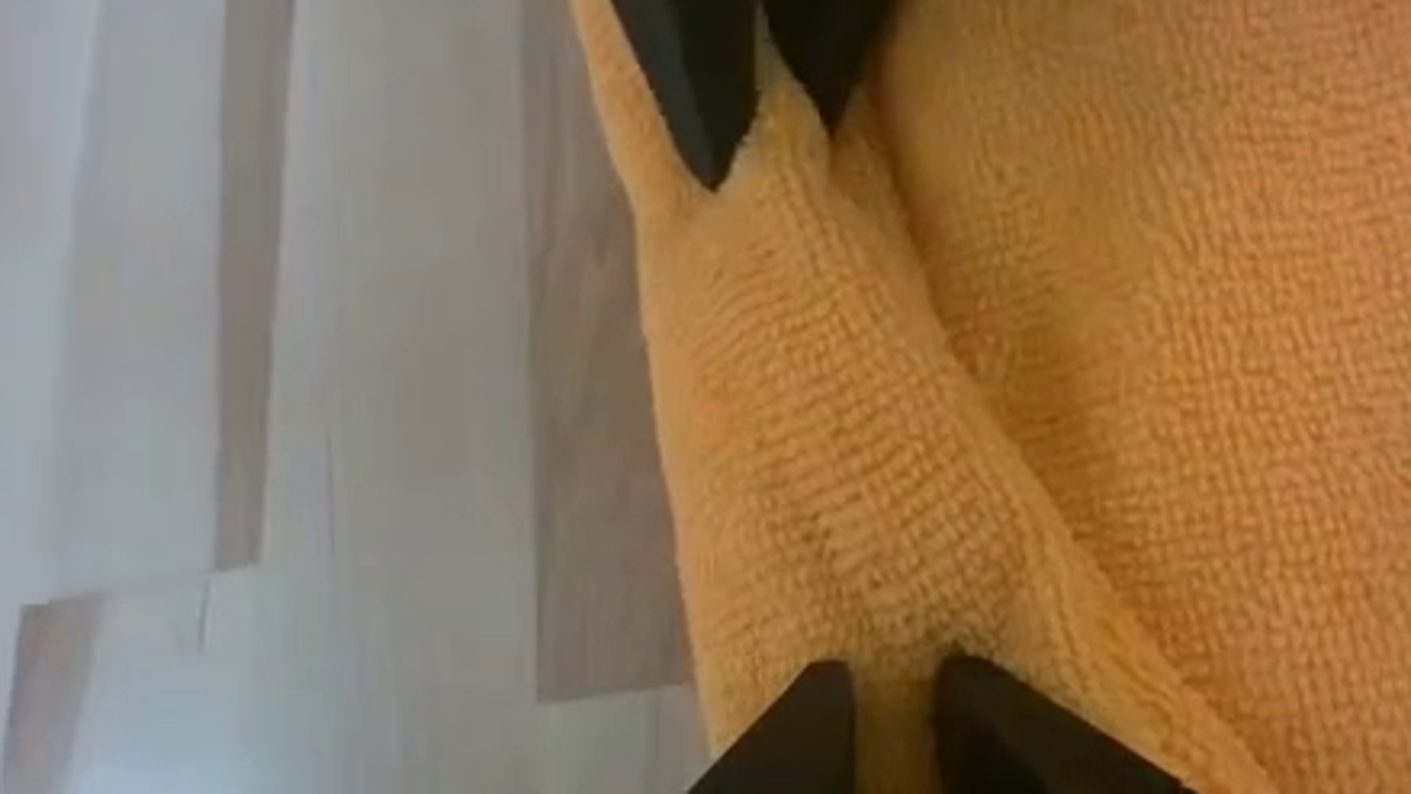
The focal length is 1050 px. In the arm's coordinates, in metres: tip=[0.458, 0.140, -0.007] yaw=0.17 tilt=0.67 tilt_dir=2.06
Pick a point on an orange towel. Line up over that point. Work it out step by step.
Orange towel: at (1232, 368)
Spot straight below the gripper: (896, 696)
Offset right in the picture ≈ 0.039 m
Offset up in the picture ≈ 0.036 m
Picture right, in the arm's axes = (cos(yaw), sin(yaw)) = (cos(0.17), sin(0.17)) = (0.986, 0.169)
Picture up, in the arm's axes = (-sin(yaw), cos(yaw)) = (-0.169, 0.986)
Move = offset right × picture right + offset up × picture up = 0.039 × (0.986, 0.169) + 0.036 × (-0.169, 0.986) = (0.032, 0.042) m
New position = tip + move = (0.458, 0.140) + (0.032, 0.042) = (0.490, 0.182) m
Length of the move = √(0.032² + 0.042²) = 0.053 m
Lined up before the move (within 0.02 m)? 0.053 ≥ 0.02, so no
